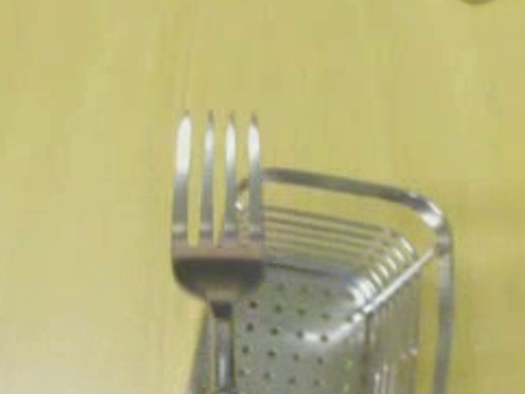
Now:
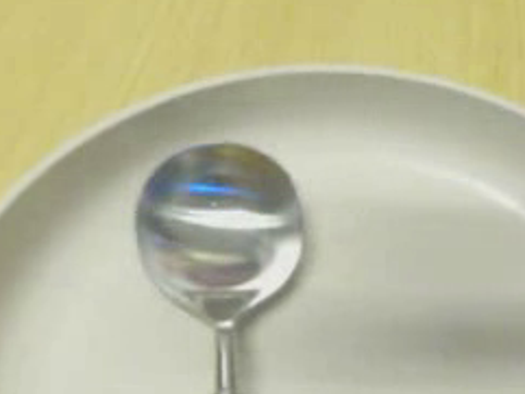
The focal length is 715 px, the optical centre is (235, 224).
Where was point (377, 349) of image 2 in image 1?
out of view
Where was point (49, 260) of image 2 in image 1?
out of view
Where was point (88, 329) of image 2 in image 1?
out of view
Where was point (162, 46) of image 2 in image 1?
out of view
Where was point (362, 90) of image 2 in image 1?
out of view
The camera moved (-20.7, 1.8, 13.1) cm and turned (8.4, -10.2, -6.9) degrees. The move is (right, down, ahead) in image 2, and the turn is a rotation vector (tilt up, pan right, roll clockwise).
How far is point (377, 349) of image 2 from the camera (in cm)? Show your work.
Match in image 1: out of view, so can't triangulate
Depth: about 18.9 cm
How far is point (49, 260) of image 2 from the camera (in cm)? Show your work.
Match in image 1: out of view, so can't triangulate
Depth: about 19.1 cm
